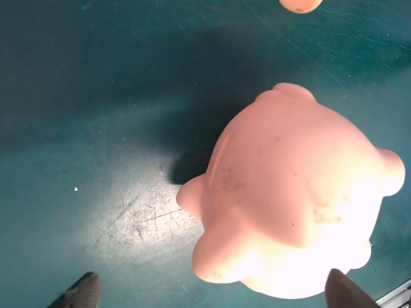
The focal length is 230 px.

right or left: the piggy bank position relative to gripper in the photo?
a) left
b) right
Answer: b
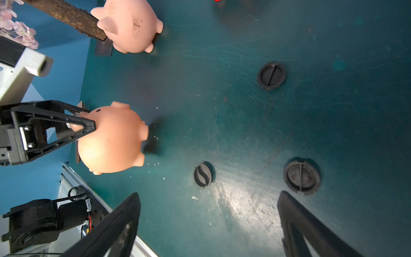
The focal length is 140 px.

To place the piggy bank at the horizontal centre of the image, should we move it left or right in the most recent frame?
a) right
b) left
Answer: a
